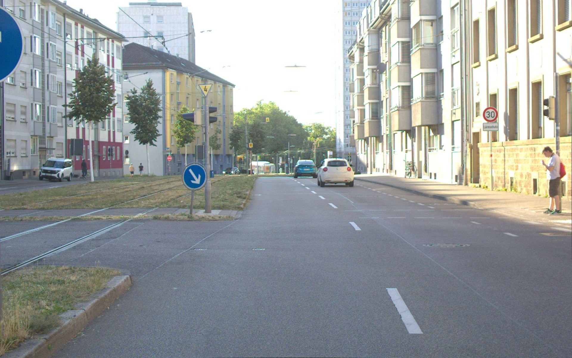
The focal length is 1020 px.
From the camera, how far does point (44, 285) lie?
11.0 m

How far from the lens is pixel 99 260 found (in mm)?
14399

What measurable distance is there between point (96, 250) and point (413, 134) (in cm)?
5189

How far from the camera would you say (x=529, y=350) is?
8195 millimetres

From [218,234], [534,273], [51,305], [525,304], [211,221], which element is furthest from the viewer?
[211,221]

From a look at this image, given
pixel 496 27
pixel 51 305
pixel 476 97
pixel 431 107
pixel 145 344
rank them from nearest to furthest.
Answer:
pixel 145 344 < pixel 51 305 < pixel 496 27 < pixel 476 97 < pixel 431 107

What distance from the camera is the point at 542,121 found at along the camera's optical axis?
1373 inches

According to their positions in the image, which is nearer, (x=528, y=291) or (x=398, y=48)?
(x=528, y=291)

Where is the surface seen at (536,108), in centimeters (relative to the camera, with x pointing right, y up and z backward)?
(875, 229, -3541)

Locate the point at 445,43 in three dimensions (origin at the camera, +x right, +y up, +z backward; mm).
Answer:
(8435, 6867, -53465)

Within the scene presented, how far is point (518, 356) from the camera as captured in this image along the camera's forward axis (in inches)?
311

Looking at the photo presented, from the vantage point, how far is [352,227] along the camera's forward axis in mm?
22032

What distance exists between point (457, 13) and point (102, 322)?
1684 inches

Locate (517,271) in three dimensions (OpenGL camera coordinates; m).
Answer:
(3.09, -1.26, -13.53)

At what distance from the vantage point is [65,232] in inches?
782

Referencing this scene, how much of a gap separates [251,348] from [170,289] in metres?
3.60

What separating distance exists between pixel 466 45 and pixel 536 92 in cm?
1284

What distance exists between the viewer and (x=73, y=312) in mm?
9096

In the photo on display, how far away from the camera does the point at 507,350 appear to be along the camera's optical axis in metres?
8.23

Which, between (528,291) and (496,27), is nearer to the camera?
(528,291)

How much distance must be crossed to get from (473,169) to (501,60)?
671 centimetres

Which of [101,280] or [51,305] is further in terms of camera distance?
[101,280]

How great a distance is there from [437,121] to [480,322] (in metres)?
44.7
